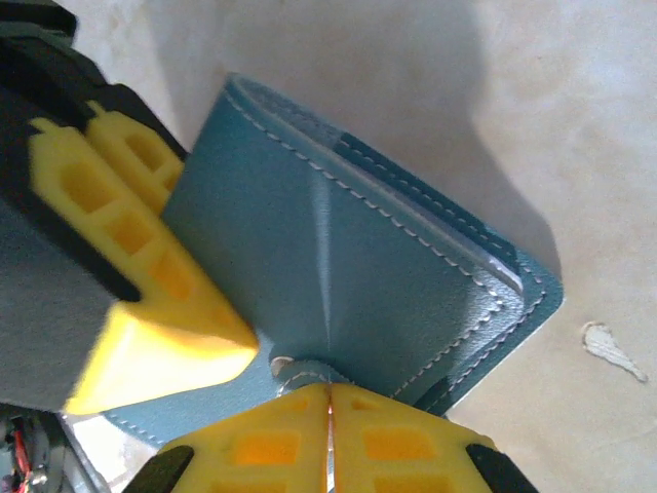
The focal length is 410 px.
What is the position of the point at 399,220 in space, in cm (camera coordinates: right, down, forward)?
(1.3, -0.6, 7.7)

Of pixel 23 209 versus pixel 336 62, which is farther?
pixel 336 62

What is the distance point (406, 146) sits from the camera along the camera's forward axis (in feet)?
0.340

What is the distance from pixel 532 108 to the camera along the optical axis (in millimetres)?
84

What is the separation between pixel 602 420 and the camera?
78 mm

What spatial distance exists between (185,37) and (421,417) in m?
0.172

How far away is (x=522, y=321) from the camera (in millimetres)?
78

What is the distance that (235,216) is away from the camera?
0.084m

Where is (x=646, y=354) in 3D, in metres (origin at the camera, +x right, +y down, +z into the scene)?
(0.058, 0.019, 0.073)

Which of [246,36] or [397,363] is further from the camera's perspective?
[246,36]

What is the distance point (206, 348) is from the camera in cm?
8.3

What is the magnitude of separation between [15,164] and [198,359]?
0.157 ft

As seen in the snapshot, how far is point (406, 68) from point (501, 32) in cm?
2.4

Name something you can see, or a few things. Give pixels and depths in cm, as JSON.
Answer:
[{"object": "small white flake", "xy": [608, 347], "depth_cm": 7.7}]

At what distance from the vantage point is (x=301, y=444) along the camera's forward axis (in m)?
0.066

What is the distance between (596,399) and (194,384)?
8.3 centimetres

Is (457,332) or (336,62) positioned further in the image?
(336,62)

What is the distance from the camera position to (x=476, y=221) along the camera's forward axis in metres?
0.087
